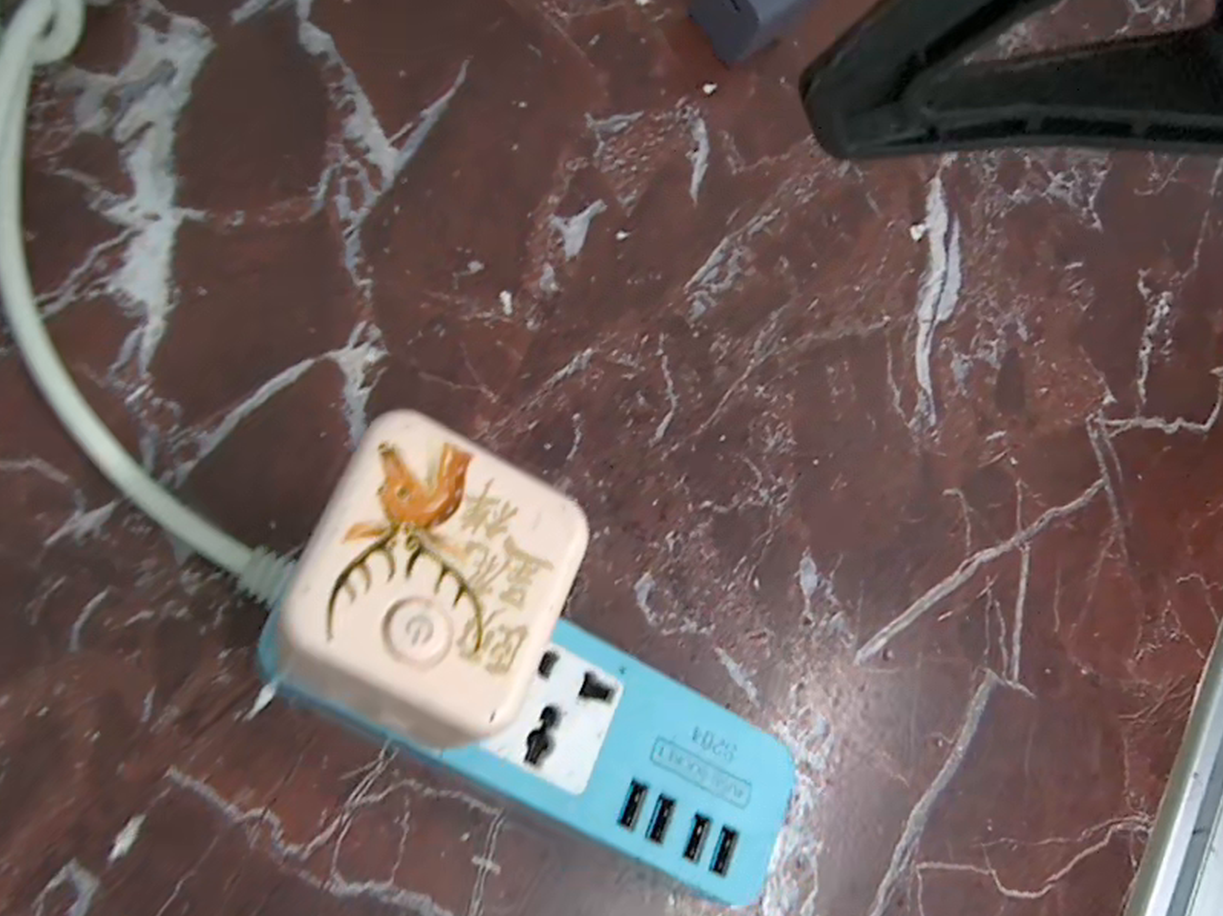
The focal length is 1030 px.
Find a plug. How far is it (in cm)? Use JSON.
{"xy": [446, 547], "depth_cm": 23.1}
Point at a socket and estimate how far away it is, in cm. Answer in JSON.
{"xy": [639, 771], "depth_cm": 30.0}
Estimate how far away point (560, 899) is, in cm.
31.5
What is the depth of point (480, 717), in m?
0.23
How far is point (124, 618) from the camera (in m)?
0.29
